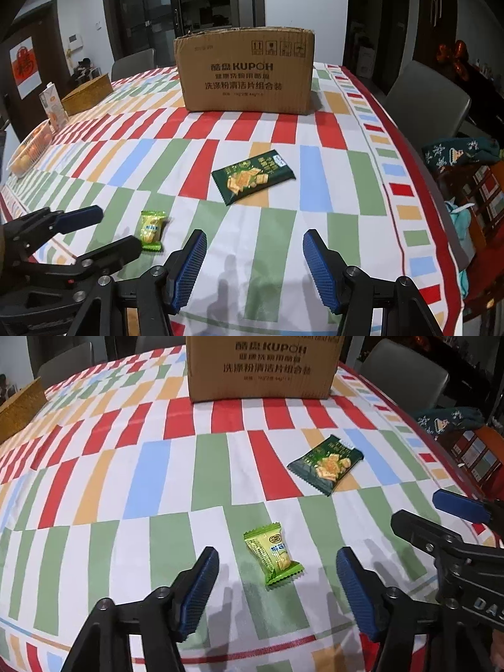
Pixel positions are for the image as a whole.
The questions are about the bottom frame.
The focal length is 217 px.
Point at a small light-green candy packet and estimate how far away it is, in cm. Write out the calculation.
Pixel: (274, 554)
Edges: (261, 526), (285, 578)
Span in the image = sqrt((285 - 261)^2 + (578 - 526)^2) = 57 px
Physical span: about 4.3 cm
Distance from the camera = focal length * physical span / span in the image = 217 * 4.3 / 57 = 16.4 cm
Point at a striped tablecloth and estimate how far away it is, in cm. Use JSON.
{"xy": [156, 480], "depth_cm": 19.5}
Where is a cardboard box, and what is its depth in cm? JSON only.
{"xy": [266, 355], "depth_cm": 25.9}
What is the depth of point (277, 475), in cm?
22.0
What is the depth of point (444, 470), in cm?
28.3
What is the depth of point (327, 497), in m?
0.21
